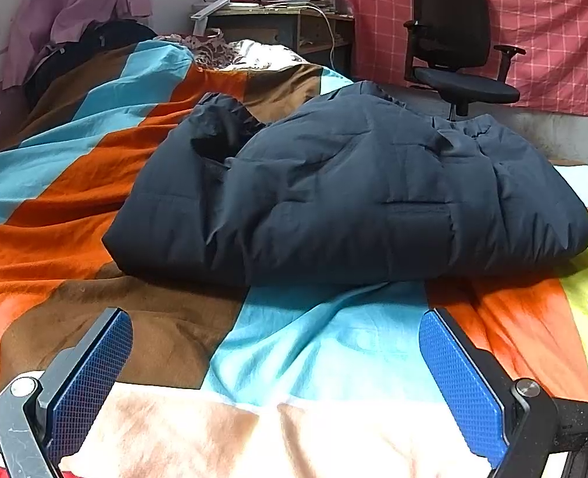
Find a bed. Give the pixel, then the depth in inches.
(37, 225), 13.2 in
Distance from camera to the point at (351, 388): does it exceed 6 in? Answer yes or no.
yes
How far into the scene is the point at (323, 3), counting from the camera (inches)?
59.6 in
